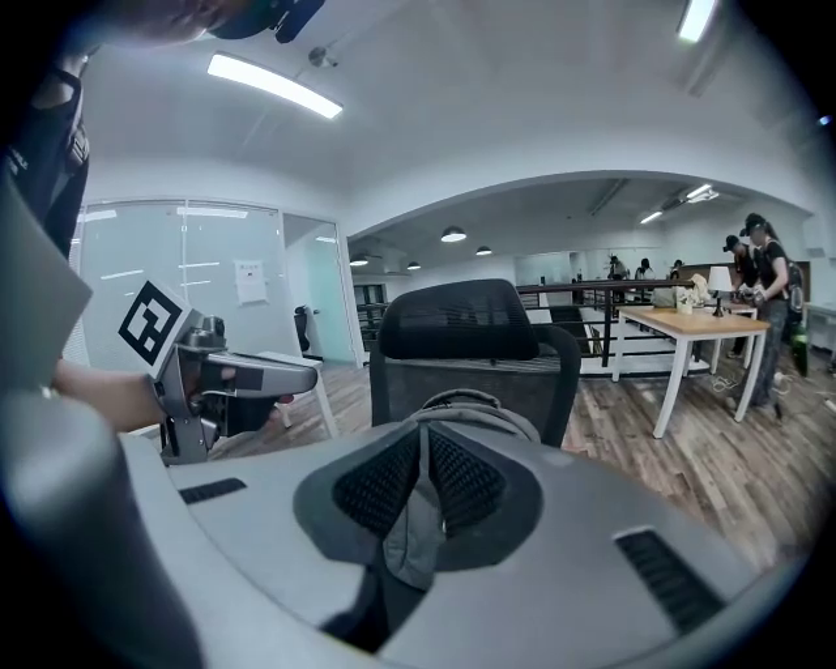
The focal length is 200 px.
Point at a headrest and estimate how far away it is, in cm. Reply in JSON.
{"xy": [468, 319], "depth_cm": 39.9}
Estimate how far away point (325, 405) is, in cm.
105.2
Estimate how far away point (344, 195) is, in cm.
279.4
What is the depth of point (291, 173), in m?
2.010
